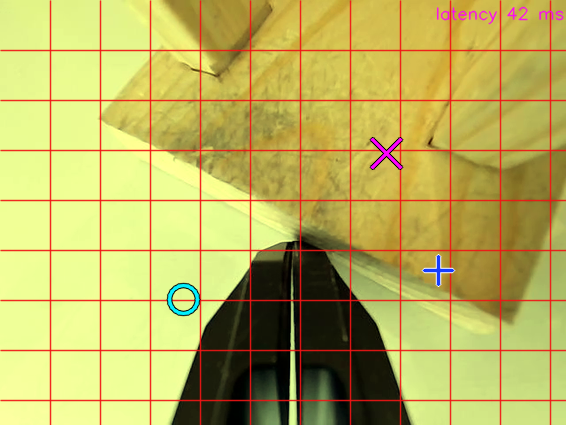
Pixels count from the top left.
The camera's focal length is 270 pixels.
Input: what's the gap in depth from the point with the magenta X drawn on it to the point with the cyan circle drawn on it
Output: Around 1.4 inches.
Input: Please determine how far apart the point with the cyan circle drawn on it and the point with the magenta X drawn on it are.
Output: Around 3.8 inches.
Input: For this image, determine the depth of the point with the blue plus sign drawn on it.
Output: Around 2.7 inches.
